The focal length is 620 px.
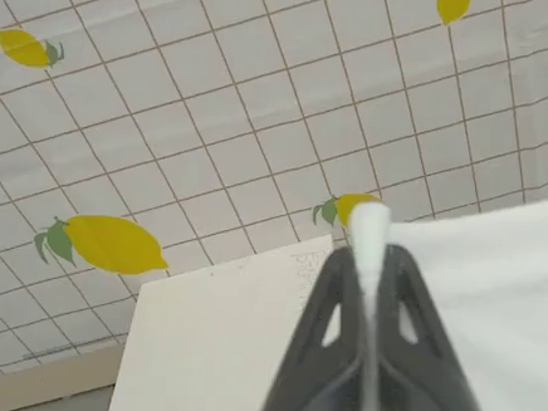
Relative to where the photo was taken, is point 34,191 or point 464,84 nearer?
point 464,84

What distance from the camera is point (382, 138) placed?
1.965 feet

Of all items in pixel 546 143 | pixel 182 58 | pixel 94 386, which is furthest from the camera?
pixel 94 386

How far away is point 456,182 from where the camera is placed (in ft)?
2.06

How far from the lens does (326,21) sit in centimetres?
53.6

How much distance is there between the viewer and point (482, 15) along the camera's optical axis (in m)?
0.53

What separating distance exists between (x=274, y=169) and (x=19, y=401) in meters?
0.47

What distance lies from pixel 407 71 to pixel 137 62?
240mm

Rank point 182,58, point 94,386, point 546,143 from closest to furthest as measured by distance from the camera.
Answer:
point 182,58, point 546,143, point 94,386

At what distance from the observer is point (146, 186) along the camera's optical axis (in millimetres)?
628

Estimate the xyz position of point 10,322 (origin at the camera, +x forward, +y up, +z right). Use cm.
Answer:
(72.9, -13.3, -29.7)

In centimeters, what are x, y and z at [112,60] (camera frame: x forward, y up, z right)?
(55.3, 12.5, -13.8)

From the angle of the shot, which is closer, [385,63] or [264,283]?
[385,63]

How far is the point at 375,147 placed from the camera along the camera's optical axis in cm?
60.5

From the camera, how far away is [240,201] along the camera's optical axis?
2.095 feet

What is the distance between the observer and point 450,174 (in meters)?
0.62

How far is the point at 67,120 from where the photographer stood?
58.5 centimetres

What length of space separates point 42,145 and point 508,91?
0.44 m

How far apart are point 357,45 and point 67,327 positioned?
462mm

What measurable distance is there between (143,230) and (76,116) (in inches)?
5.40

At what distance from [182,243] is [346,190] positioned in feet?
0.60

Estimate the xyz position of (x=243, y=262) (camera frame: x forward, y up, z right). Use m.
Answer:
(0.677, -0.061, -0.033)
